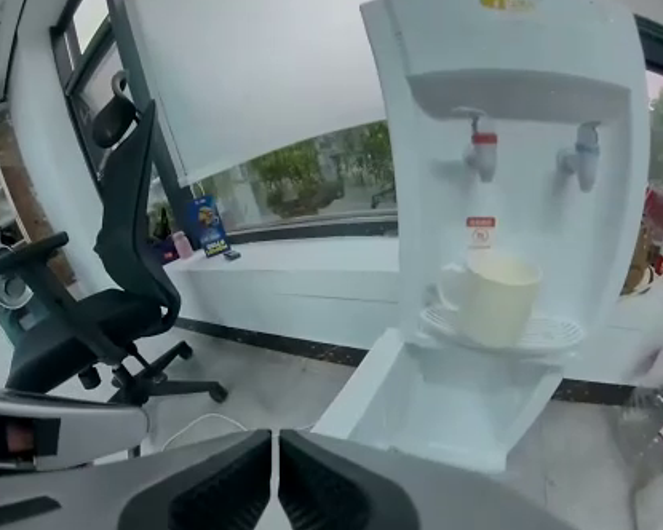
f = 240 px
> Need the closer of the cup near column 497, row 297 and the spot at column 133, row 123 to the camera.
cup near column 497, row 297
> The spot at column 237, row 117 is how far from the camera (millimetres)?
947
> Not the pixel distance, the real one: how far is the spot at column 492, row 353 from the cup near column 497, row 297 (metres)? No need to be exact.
0.13
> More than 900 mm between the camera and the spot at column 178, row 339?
Yes.
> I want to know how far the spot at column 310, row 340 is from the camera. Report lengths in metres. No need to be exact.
0.85
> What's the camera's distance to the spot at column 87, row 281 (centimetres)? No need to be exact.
172
